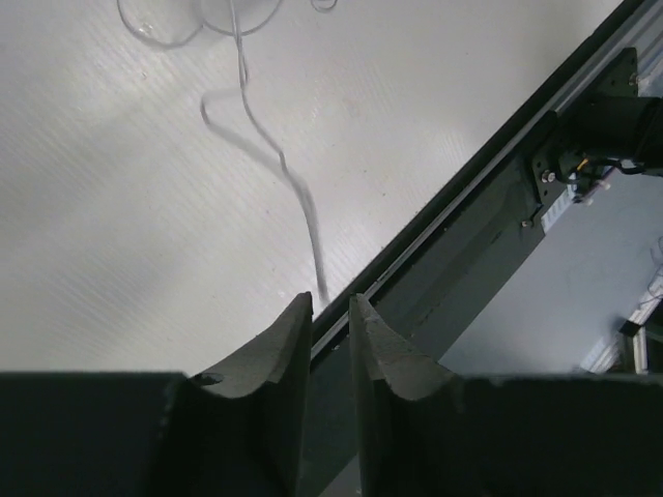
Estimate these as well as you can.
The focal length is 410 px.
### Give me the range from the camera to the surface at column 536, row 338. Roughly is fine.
56 cm

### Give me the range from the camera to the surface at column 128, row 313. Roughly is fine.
25 cm

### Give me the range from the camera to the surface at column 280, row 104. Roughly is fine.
26 cm

